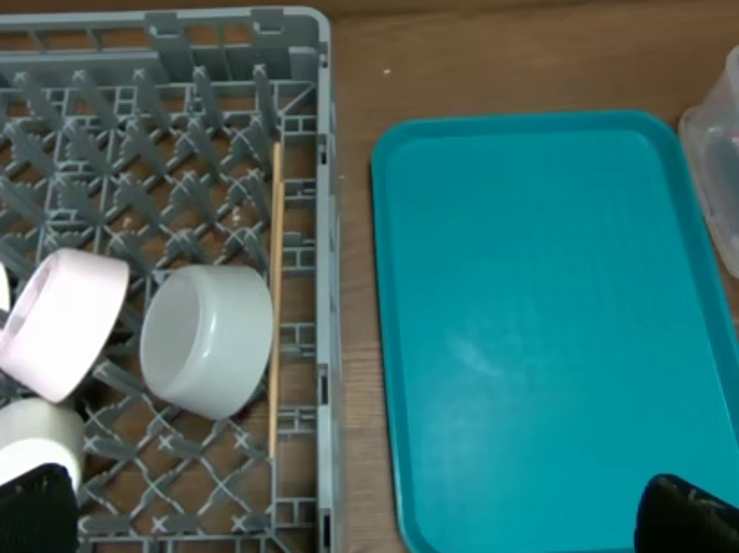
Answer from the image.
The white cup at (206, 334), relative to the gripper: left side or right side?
Left

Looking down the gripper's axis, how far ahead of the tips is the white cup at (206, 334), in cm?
26.5 cm

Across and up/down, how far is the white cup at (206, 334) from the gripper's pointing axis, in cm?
Left: 10.1 cm, down: 12.5 cm

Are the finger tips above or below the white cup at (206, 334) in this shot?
Below

